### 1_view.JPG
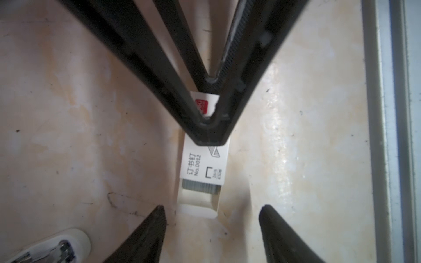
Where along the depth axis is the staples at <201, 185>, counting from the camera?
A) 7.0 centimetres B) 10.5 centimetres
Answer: B
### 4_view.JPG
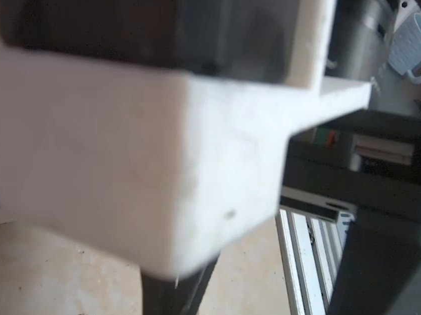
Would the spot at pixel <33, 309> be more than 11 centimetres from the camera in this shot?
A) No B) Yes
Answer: B
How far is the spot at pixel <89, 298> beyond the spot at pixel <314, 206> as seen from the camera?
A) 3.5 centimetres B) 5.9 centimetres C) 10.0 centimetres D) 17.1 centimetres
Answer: D
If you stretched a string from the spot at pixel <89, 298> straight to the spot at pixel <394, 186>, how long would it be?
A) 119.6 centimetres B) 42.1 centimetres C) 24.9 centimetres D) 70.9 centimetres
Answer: C
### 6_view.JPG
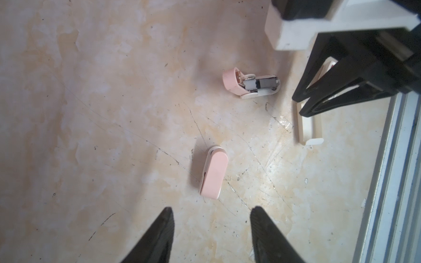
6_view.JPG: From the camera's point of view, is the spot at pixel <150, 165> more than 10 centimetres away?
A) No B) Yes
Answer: B
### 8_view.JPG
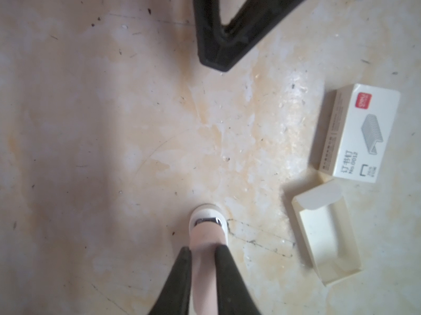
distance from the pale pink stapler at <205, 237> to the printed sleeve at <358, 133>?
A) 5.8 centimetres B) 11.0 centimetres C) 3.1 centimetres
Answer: B
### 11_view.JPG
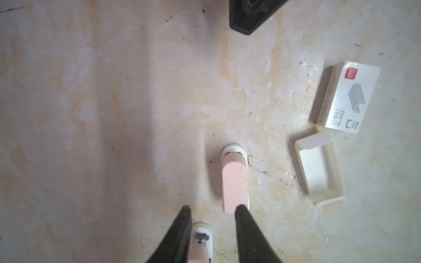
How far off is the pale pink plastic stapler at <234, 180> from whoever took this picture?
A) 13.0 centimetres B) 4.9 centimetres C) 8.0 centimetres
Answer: A
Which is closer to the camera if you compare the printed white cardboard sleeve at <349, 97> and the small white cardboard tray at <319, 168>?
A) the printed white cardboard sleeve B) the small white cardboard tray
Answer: A
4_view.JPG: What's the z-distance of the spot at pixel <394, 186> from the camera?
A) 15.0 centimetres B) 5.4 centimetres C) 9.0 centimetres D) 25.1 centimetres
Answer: C
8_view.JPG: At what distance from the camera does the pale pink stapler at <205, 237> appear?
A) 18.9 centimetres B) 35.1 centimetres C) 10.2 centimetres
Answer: C
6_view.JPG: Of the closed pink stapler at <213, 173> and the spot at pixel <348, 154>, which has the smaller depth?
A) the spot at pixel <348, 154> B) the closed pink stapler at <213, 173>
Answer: B
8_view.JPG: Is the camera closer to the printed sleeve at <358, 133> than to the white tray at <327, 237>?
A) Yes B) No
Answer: A
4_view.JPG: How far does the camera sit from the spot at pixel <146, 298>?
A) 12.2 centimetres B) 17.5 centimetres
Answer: A
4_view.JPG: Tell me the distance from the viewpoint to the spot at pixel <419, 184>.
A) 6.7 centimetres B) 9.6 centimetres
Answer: B
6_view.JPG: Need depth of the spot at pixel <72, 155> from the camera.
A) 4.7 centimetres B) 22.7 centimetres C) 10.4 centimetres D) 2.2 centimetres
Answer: B
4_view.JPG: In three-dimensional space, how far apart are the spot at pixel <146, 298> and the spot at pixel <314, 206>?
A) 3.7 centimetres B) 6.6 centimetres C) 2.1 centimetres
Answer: B
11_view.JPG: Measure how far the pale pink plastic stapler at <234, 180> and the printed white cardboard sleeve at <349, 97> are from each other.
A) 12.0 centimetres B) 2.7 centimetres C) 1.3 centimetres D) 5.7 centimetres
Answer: A
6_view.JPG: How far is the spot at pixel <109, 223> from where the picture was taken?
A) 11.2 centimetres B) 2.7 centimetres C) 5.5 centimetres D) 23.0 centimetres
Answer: D
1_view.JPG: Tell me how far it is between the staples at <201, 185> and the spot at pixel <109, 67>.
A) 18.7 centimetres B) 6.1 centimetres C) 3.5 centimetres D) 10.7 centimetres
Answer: D
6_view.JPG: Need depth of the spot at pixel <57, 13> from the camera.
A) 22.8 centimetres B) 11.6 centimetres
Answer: A
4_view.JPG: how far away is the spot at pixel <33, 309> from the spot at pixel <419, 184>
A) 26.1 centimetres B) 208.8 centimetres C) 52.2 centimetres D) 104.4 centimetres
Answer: A
